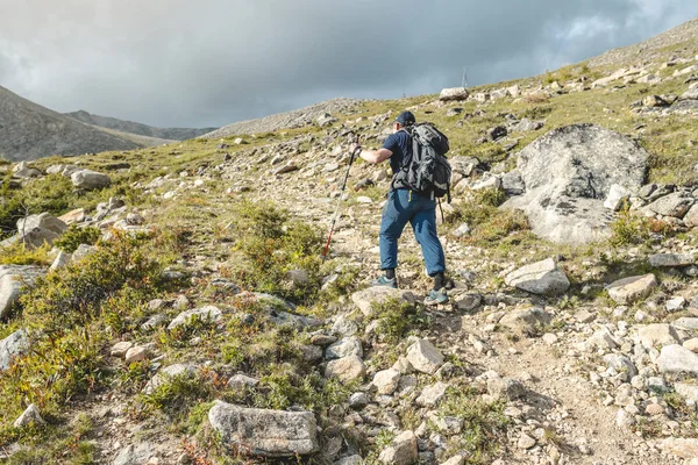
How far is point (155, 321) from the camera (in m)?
5.44
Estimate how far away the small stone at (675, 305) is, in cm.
550.0
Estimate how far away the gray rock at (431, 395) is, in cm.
433.6
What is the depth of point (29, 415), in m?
3.74
